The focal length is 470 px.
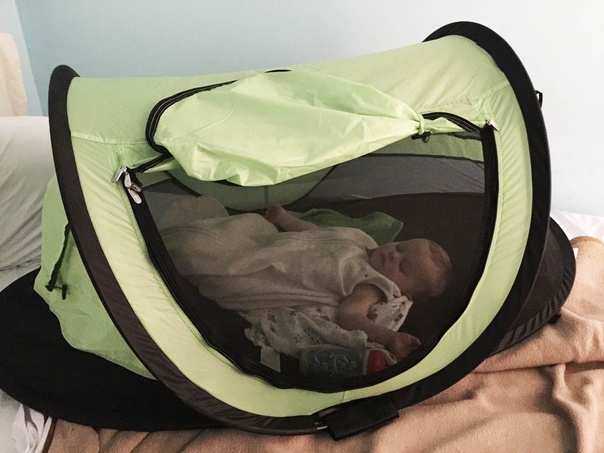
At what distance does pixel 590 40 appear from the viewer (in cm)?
135

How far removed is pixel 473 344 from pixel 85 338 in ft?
2.48

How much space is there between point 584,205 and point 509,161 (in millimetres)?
997

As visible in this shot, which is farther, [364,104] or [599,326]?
[599,326]

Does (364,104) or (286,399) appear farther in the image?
(286,399)

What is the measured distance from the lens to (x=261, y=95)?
763mm

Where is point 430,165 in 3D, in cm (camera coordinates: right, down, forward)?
(23, -11, 82)

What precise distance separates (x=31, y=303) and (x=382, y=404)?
2.66ft

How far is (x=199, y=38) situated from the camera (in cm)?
138

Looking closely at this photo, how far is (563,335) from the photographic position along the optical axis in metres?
1.00

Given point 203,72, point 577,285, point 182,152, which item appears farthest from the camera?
point 203,72

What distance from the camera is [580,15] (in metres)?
1.32

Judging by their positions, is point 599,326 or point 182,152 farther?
point 599,326

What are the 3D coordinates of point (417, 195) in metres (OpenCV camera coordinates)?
(0.20, -0.05, 0.82)

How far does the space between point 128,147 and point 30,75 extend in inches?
40.7

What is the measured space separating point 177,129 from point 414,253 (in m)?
0.44

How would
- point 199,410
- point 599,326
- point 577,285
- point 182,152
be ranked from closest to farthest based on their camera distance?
point 182,152
point 199,410
point 599,326
point 577,285

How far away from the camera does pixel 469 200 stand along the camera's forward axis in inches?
32.8

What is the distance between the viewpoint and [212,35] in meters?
1.38

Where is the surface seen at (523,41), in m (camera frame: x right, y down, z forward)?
(0.64, -0.54, 1.36)

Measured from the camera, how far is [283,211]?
2.64 feet

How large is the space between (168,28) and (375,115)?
91cm

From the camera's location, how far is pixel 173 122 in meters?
0.72
